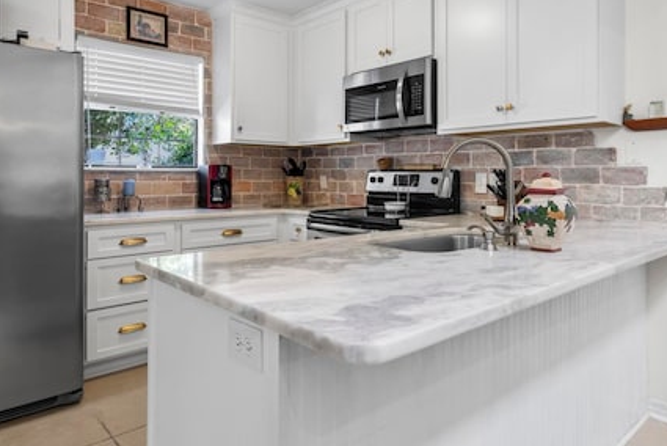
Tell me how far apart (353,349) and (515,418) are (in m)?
0.97

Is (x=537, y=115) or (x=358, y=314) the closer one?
(x=358, y=314)

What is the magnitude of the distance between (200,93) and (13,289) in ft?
6.69

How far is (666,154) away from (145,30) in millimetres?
3308

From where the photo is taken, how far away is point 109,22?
10.6 ft

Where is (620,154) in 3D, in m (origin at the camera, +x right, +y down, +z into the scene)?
(1.43, -0.34, 2.39)

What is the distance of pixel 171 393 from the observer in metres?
1.32

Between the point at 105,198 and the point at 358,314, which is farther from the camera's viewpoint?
the point at 105,198

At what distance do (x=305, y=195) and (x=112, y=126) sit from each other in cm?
167

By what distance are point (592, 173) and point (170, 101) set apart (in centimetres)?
288

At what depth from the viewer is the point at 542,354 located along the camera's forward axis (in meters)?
1.58

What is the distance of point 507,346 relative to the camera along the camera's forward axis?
4.68 feet

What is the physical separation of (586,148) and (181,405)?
89.0 inches

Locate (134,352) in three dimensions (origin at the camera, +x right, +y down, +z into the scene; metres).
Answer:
(-1.17, 0.75, 2.96)

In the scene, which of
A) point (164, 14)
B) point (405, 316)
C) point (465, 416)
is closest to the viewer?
point (405, 316)

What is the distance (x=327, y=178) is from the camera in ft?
13.5

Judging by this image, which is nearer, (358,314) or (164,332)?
(358,314)

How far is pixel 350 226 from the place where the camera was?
2912 mm

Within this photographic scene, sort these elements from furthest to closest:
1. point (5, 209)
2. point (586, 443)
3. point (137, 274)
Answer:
1. point (137, 274)
2. point (5, 209)
3. point (586, 443)

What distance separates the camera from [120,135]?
3408 mm

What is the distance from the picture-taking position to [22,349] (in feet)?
7.62

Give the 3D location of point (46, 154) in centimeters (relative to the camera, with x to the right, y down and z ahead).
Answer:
(-135, -33, 228)

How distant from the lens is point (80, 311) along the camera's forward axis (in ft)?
8.16
